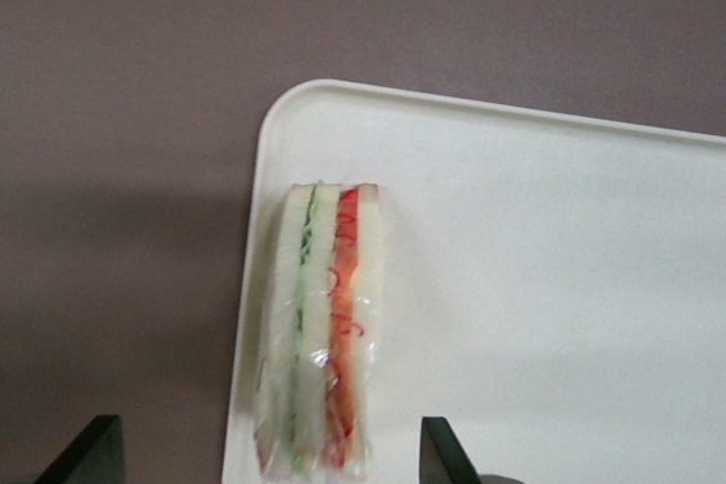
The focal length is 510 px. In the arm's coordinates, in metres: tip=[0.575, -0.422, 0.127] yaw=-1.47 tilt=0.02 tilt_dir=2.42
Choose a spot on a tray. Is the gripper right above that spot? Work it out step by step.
Tray: pixel (553, 319)
Going straight down, the gripper lands at: (284, 371)
Offset right in the image ≈ 0.148 m
Offset up in the image ≈ -0.004 m
Image right, in the arm's axes = (cos(yaw), sin(yaw)) = (cos(-1.47), sin(-1.47)) = (0.101, -0.995)
Image up, in the arm's axes = (-sin(yaw), cos(yaw)) = (0.995, 0.101)
Move = offset right × image right + offset up × image up = 0.148 × (0.101, -0.995) + (-0.004) × (0.995, 0.101) = (0.011, -0.148) m
Target = tip + move = (0.575, -0.422) + (0.011, -0.148) = (0.586, -0.570) m
Length of the move = √(0.011² + (-0.148)²) = 0.148 m
Lined up (within 0.02 m)? 0.148 ≥ 0.02, so no
